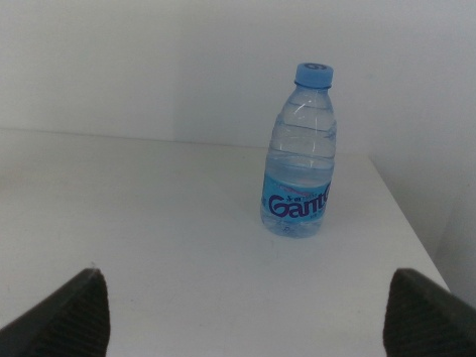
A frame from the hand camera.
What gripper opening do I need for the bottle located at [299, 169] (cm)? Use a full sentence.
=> A gripper closing on the bottle located at [299, 169] needs an opening of about 6.0 cm.
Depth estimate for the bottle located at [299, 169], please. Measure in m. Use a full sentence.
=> The camera sees the bottle located at [299, 169] at a depth of 0.411 m.
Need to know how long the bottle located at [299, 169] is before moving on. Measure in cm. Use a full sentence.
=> The estimate for the length of the bottle located at [299, 169] is 16.1 cm.
